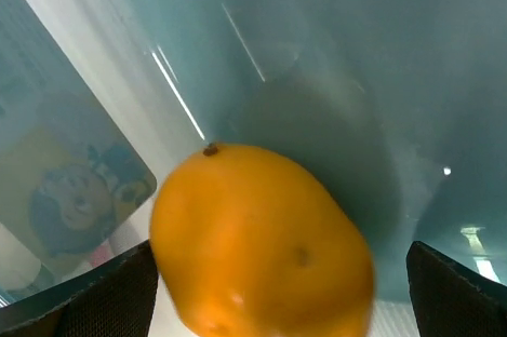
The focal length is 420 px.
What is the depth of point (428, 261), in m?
0.128
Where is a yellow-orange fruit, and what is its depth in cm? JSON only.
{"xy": [262, 267], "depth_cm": 12.1}
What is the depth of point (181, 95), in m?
0.162
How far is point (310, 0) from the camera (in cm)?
12.1
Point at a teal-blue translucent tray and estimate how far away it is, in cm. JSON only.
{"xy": [418, 62], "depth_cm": 12.1}
